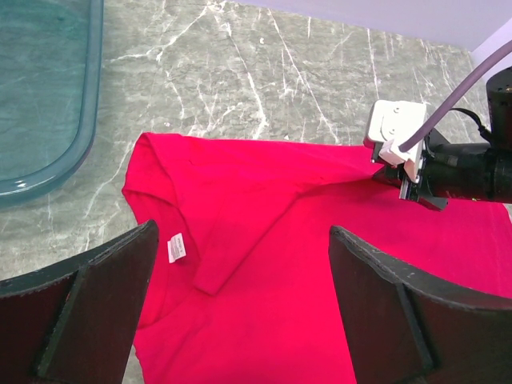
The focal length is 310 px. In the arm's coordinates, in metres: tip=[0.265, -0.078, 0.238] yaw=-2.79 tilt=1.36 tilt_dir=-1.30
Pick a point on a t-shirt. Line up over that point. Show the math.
T-shirt: at (242, 310)
Where the gripper would land: (180, 295)
Error right in the image ≈ 0.071 m
Error up in the image ≈ -0.011 m
Image right, in the arm's axes = (cos(yaw), sin(yaw)) = (cos(-2.79), sin(-2.79)) = (-0.939, -0.344)
Image up, in the arm's axes = (-sin(yaw), cos(yaw)) = (0.344, -0.939)
Move = error right · image right + error up · image up = 0.071 · (-0.939, -0.344) + (-0.011) · (0.344, -0.939) = (-0.070, -0.014) m
New position = tip + move = (0.265, -0.078) + (-0.070, -0.014) = (0.195, -0.092) m
Length of the move = √((-0.070)² + (-0.014)²) = 0.071 m
Already lined up (within 0.02 m)? 0.071 ≥ 0.02, so no
